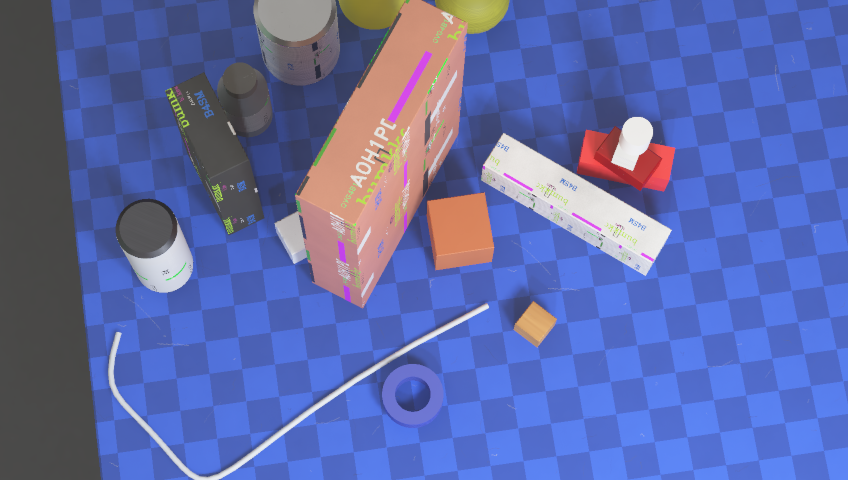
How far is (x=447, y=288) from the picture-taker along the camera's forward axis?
69.39 inches

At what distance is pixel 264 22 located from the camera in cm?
171.1

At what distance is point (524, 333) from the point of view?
173.5 centimetres

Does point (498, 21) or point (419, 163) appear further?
point (498, 21)

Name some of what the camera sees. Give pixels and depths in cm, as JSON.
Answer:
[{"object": "box", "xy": [383, 151], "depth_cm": 149.6}]

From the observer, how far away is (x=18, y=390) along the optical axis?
7.730 feet

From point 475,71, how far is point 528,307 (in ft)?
0.79

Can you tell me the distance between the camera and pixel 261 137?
1.80 m

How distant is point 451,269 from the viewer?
176.7 centimetres

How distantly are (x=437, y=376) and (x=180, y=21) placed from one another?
424 mm

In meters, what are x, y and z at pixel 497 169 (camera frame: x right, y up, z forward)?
(0.067, 0.064, 1.741)

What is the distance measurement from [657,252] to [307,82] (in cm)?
36.5

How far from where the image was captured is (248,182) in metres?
1.66

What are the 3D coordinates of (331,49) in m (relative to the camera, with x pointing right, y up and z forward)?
(-0.085, 0.175, 1.762)

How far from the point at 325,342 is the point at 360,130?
12.15 inches

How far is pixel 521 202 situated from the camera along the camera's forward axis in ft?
5.84
